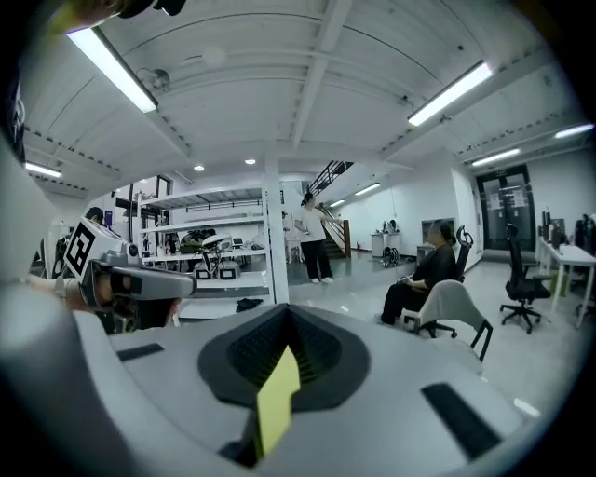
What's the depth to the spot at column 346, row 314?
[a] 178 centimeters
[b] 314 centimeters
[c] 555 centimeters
[a]
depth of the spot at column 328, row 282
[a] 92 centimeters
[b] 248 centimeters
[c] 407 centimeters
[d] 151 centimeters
[b]
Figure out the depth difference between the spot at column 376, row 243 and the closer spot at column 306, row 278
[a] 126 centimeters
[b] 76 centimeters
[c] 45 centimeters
[a]
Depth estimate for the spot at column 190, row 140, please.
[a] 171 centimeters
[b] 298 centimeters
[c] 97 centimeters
[a]
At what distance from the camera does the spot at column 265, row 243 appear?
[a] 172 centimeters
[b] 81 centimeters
[a]
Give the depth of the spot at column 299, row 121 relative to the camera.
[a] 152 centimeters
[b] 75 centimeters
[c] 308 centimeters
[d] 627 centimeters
[a]
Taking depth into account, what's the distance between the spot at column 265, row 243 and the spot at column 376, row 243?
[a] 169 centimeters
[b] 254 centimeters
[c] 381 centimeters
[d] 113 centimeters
[c]
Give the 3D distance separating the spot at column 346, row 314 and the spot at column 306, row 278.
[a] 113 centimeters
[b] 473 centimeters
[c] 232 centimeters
[a]
